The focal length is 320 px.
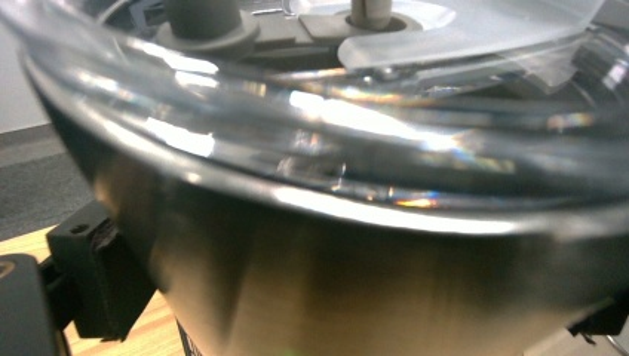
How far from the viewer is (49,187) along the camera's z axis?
4.205 feet

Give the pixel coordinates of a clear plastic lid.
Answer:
[416, 126]

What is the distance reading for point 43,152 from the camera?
1.434 meters

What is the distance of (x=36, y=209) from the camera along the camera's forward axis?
1.199 metres

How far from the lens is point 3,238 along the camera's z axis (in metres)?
1.112

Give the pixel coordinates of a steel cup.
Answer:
(356, 258)

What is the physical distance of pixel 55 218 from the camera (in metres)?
1.172

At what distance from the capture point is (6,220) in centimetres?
116.4

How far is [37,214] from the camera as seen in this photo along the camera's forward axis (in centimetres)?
118.5

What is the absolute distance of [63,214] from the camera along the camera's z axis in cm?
118.8
